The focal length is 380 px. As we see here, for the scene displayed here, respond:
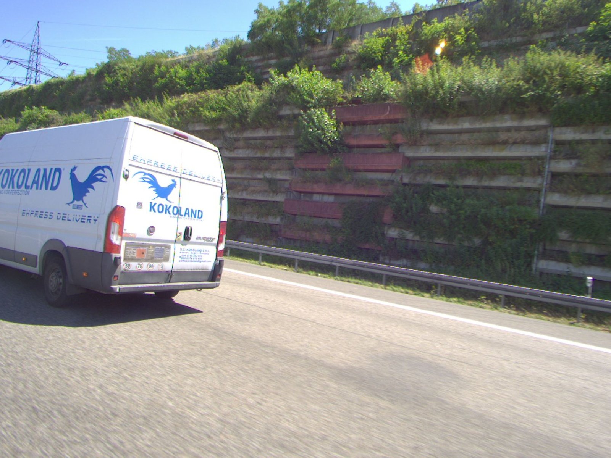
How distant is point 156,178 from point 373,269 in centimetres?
1014

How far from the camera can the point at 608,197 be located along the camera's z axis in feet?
41.8

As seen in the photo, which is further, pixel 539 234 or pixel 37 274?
pixel 539 234

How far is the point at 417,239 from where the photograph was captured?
52.8 feet

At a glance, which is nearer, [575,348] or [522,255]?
[575,348]

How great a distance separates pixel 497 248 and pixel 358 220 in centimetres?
614

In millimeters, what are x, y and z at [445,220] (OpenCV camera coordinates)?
(5788, -340, 15322)

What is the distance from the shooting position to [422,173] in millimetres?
16624

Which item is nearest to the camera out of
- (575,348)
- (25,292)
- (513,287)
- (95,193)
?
(95,193)

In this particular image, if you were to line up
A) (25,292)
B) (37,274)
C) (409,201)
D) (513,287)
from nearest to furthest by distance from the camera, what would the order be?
(37,274)
(25,292)
(513,287)
(409,201)

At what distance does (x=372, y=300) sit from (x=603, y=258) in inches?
356

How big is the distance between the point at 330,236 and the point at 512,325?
10.5m

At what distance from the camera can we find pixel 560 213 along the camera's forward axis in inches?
528

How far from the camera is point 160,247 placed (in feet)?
14.3

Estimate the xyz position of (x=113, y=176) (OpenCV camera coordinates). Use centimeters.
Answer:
(-248, -65, 505)

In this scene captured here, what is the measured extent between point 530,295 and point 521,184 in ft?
18.1

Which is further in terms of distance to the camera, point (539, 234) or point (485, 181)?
point (485, 181)

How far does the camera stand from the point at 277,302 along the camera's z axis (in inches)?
319

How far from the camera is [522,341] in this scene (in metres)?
7.10

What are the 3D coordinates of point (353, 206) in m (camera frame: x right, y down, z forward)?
(2.33, -1.05, 18.00)

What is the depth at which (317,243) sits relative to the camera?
63.0 ft

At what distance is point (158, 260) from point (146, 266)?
8.2 inches

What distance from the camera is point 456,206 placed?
1540 centimetres
